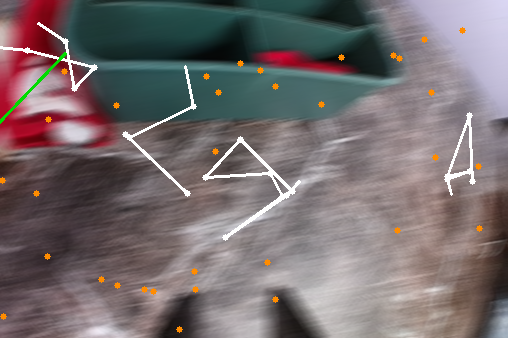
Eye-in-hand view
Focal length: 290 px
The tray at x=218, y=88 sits 118 mm from the gripper's fingertips.
